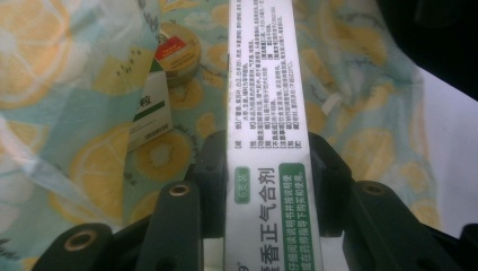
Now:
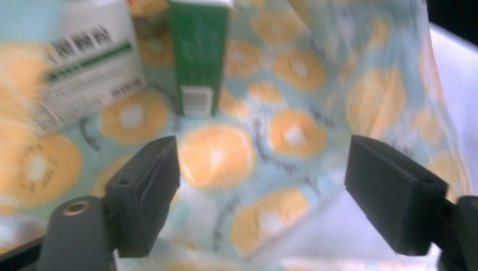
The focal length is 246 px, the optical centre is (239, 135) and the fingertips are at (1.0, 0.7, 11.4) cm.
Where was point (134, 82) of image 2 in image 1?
[163, 127]
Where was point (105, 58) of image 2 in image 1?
[144, 113]
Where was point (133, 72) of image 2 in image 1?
[163, 120]
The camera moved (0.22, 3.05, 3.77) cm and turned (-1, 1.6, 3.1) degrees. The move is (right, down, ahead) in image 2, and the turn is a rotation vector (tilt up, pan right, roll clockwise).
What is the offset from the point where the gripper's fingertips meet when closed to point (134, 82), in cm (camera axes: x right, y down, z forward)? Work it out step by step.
Same point in image 1: (163, 127)
Lens distortion: small
Corrected for the turn = (163, 127) rotated by (1, -1.6, -3.1) degrees = (155, 127)
Parallax in y = 127 - 82 = 45 px
Pixels from centre = 127 - 135 = -8 px
Depth = (focal length * move down - pixels from centre * move ahead) / parallax = (246 * 3.05 - (-8) * 3.77) / 45 = (750.3 - (-30.16)) / 45 = 780.46 / 45 = 17.3 cm
Right of the camera = (x - centre x) * depth / focal length = (134 - 239) * 17.3 / 246 = -7.4 cm
Down from the camera = (y - centre y) * depth / focal length = (82 - 135) * 17.3 / 246 = -3.7 cm
Offset = (right, down, depth) - fingertips = (-7.4, -3.7, 17.3) - (1.0, 0.7, 11.4) = (-8.4, -4.4, 5.9) cm
Would closing now pinch that exact spot? no
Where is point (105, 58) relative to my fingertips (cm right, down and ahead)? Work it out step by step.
Same point in image 1: (144, 113)
Lens distortion: small
Corrected for the turn = (144, 113) rotated by (1, -1.6, -3.1) degrees = (135, 114)
Parallax in y = 114 - 58 = 56 px
Pixels from centre = 114 - 135 = -21 px
Depth = (focal length * move down - pixels from centre * move ahead) / parallax = (246 * 3.05 - (-21) * 3.77) / 56 = (750.3 - (-79.17)) / 56 = 829.47 / 56 = 14.8 cm
Right of the camera = (x - centre x) * depth / focal length = (105 - 239) * 14.8 / 246 = -8.1 cm
Down from the camera = (y - centre y) * depth / focal length = (58 - 135) * 14.8 / 246 = -4.6 cm
Offset = (right, down, depth) - fingertips = (-8.1, -4.6, 14.8) - (1.0, 0.7, 11.4) = (-9.1, -5.3, 3.4) cm
Would closing now pinch that exact spot? no
